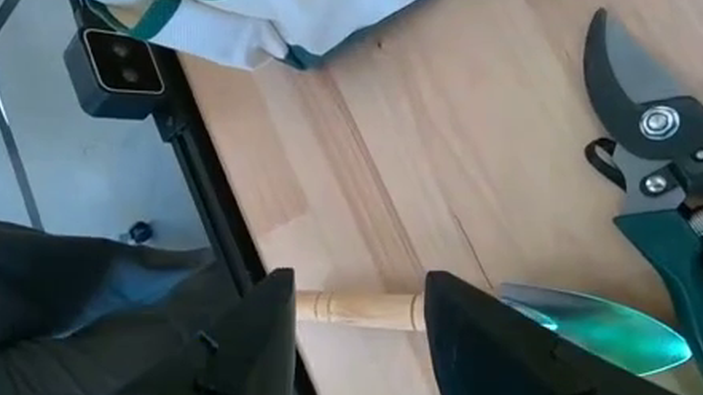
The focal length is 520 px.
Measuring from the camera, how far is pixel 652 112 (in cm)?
19.1

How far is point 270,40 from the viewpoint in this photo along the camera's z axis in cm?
23.5

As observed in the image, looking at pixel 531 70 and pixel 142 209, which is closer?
pixel 531 70

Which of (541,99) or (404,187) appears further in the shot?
(404,187)

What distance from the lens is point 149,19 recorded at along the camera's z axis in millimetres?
192

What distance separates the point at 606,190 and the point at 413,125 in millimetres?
87

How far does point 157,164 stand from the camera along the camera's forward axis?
156.7 centimetres

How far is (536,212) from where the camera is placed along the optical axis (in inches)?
8.80

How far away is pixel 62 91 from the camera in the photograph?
1.809 meters

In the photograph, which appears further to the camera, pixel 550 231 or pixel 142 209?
pixel 142 209

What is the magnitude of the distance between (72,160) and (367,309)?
1.866 meters

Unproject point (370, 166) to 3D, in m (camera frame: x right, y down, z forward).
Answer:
(0.009, -0.016, 0.262)

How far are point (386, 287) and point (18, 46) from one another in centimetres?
222.5

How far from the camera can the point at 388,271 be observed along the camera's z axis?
261mm

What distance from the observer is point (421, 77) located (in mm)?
245

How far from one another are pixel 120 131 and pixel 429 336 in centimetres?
174.7

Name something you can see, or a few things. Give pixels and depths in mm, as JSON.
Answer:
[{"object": "wooden handle", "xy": [359, 306], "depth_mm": 247}]

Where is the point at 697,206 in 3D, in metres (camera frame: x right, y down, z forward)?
(0.120, 0.003, 0.187)
